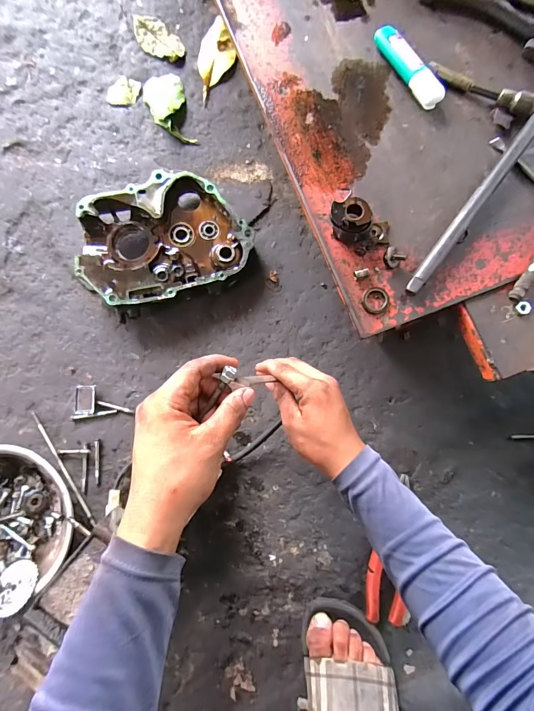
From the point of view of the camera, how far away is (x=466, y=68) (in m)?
0.38

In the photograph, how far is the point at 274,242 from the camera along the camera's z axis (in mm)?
544

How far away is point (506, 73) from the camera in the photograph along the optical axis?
37.7 centimetres

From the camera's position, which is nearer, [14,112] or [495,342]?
[495,342]

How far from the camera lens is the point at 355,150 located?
1.233 feet

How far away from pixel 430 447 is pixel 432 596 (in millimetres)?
232

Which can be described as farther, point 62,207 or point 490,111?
point 62,207

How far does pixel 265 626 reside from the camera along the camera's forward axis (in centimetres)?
47.0

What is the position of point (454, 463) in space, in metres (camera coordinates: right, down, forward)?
(0.268, 0.154, 0.491)

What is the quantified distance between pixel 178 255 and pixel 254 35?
0.884ft

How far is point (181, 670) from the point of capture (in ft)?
1.52

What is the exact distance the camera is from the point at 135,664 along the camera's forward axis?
21.1 cm

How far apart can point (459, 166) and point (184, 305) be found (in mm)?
387

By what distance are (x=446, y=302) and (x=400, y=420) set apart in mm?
213

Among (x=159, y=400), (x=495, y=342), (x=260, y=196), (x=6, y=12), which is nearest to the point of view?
(x=159, y=400)

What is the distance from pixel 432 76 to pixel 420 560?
0.47 meters

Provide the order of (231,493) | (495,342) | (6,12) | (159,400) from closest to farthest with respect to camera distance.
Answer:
(159,400), (495,342), (231,493), (6,12)

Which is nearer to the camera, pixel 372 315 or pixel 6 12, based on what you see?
pixel 372 315

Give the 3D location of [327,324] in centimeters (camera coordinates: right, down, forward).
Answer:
(9.2, -4.7, 52.3)

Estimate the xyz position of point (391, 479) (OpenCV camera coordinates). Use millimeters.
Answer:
(121, 121, 335)

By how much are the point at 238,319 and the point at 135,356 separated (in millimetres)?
168

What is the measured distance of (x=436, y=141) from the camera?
374 mm

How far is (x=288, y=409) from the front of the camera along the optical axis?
0.36 m
